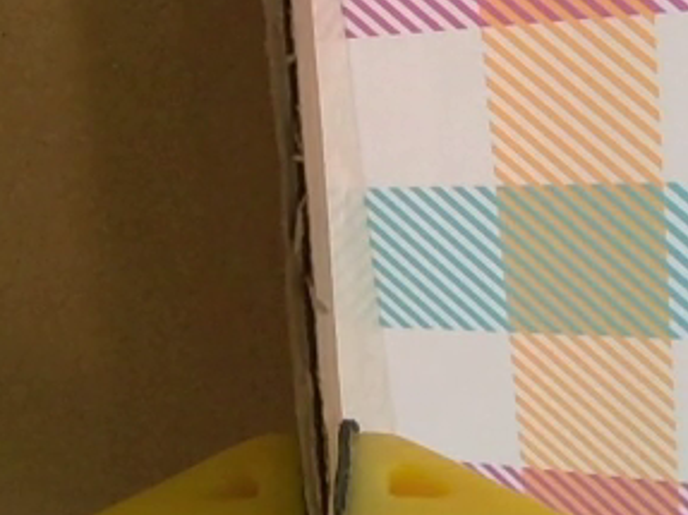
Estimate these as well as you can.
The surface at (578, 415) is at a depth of 55.5 centimetres.
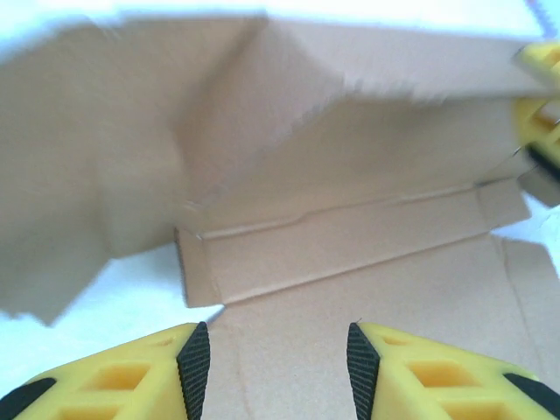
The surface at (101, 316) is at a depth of 20.2 centimetres.
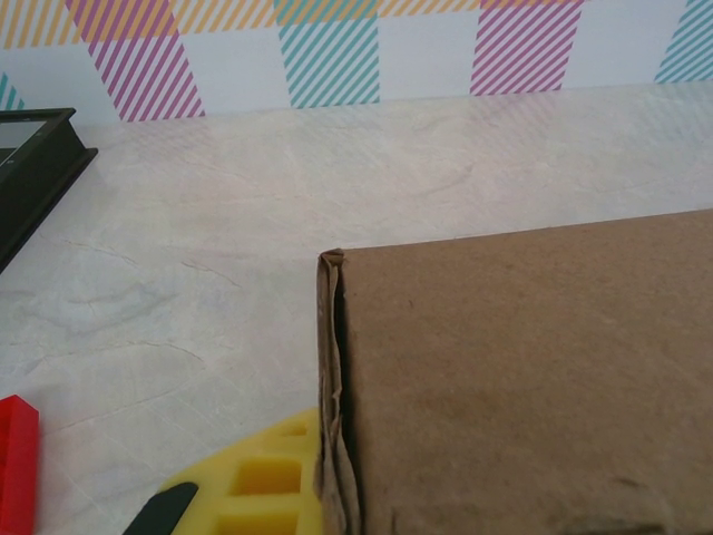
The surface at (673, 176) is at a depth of 32.2 centimetres.
